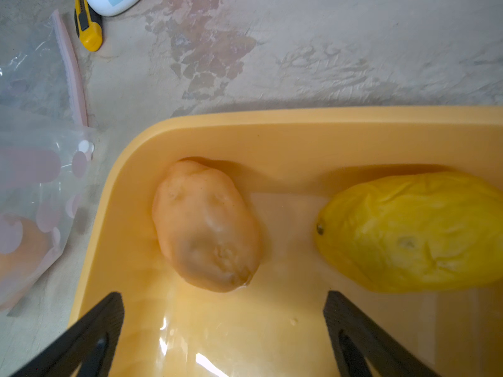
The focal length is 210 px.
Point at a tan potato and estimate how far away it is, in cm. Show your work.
Location: (207, 225)
Endpoints: (167, 169), (241, 286)
Size in the image = sqrt((241 - 167)^2 + (286 - 169)^2) = 138 px
Real size ≈ 9.1 cm
Depth = focal length * real size / size in the image = 210 * 9.1 / 138 = 13.8 cm
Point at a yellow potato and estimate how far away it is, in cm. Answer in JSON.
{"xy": [422, 231], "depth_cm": 9.7}
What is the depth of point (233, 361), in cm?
15.8
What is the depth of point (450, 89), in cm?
15.5
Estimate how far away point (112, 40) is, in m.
0.298
